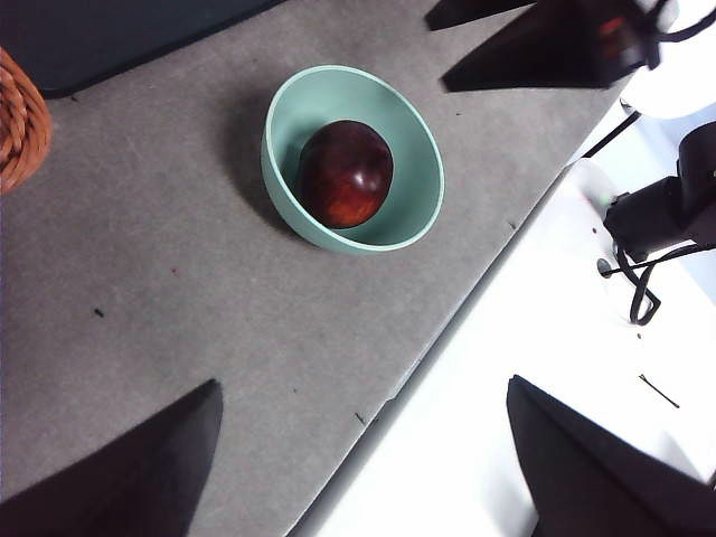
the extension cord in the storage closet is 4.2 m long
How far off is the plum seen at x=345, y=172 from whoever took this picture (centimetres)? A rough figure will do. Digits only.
30
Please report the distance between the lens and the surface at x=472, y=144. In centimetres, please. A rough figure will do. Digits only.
44
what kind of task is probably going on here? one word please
picking
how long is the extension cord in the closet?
4.2 m
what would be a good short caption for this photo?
dark round fruit in a green bowl
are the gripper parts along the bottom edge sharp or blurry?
blurry
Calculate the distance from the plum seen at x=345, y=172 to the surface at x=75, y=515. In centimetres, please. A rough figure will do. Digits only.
24
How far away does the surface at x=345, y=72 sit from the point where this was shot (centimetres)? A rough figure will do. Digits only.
32
